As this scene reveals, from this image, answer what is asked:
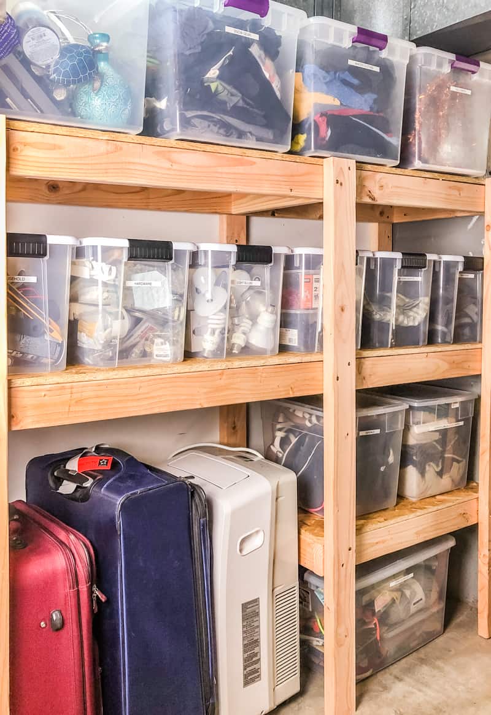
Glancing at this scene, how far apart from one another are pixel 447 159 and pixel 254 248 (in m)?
0.73

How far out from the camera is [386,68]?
1.88 m

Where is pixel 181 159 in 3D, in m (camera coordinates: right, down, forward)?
(-0.15, -0.45, 1.54)

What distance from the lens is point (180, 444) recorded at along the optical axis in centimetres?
228

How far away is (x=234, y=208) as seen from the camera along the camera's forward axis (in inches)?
88.4

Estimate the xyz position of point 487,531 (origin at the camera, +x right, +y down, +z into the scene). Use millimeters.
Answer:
(802, 580, 2258)

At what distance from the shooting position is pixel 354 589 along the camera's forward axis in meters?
1.89

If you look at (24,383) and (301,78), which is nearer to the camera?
(24,383)

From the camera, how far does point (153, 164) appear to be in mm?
1502

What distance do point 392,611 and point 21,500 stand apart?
1164mm

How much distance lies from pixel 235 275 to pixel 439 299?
2.61ft

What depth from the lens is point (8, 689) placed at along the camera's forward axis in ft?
4.52

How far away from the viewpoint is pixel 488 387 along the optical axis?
2244 mm

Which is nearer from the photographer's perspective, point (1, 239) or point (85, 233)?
point (1, 239)

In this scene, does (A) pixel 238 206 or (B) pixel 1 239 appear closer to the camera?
(B) pixel 1 239

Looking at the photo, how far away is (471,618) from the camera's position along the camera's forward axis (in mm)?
2406

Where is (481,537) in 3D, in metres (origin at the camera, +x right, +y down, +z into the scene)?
(0.79, 0.60, 2.28)

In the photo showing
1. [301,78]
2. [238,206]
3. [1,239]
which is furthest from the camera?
[238,206]

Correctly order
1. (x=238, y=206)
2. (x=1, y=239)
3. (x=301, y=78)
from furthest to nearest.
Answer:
1. (x=238, y=206)
2. (x=301, y=78)
3. (x=1, y=239)

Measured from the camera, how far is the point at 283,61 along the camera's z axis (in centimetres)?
170

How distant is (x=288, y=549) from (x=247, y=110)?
3.84 ft

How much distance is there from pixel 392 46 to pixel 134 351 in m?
1.10

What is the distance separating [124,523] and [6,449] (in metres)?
0.32
